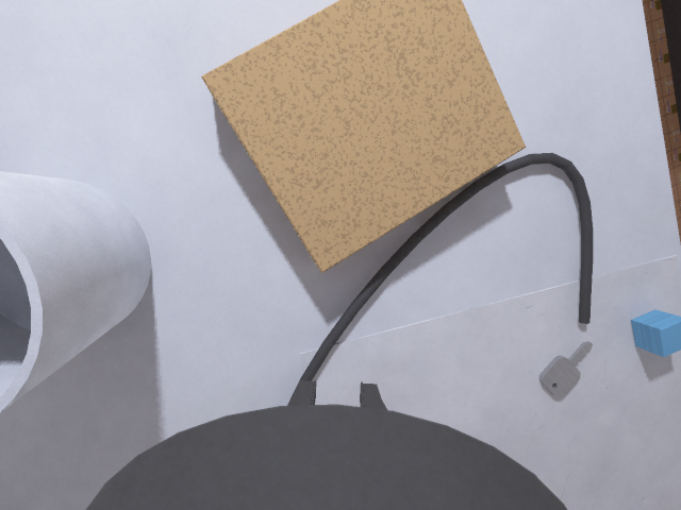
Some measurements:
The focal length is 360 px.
Question: Let me know the depth of the box located at (366, 117). (in mm) No need to be exact. Write numbers in words.
Answer: one hundred eighty-four millimetres

Question: What's the distance to the point at (259, 355) from the camera position in mm? No need to be exact. Write numbers in words.
Answer: two hundred twenty-three millimetres

Question: Say whether the key located at (563, 372) sits closer to the lens than the point at (341, 105) does.
Answer: no

Question: what is distance of the cube located at (658, 333) to the camera
(in mm) No need to be exact. Write numbers in words.
Answer: two hundred forty-eight millimetres

Question: What distance is the point at (151, 296) from the camera at in mm? No need to be exact. Write numbers in words.
Answer: two hundred seven millimetres

Question: What's the distance to the point at (414, 391) from the camera position in mm? No need to be exact. Write numbers in words.
Answer: two hundred forty-four millimetres

Question: How far is the point at (268, 16) from where the picture was taken in mm? No need to be exact. Write numbers in words.
Answer: one hundred ninety-eight millimetres

Question: How far does the point at (514, 422) lie from the point of view of this shot in mm? No need to be exact. Write numbers in words.
Answer: two hundred sixty-one millimetres

